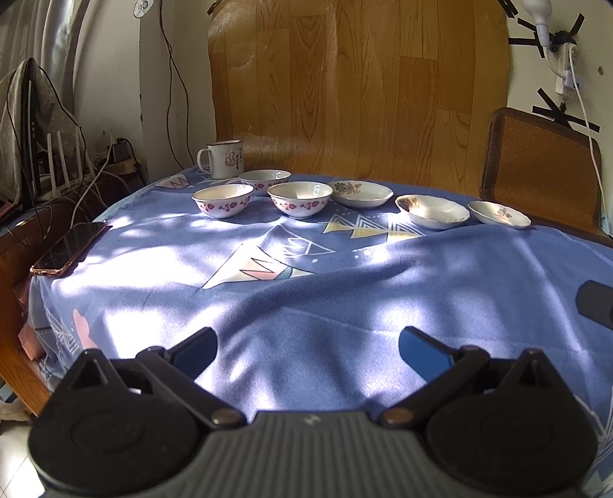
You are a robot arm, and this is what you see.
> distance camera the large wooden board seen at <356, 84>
58.9 centimetres
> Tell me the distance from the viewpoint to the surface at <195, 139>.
77.0 centimetres
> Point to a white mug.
<223, 159>
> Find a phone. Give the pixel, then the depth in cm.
<69, 250>, 32.2 centimetres
